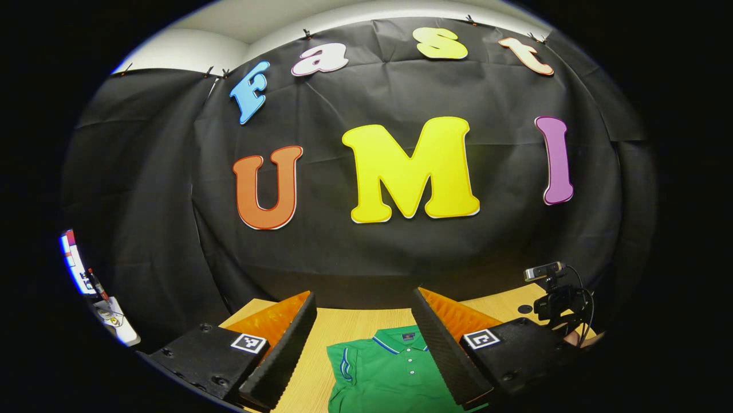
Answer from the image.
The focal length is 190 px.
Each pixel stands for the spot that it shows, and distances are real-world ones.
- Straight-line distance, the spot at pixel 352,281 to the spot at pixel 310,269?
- about 127 millimeters
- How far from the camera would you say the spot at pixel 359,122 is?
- about 434 millimeters
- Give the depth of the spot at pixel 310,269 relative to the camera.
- about 489 millimeters
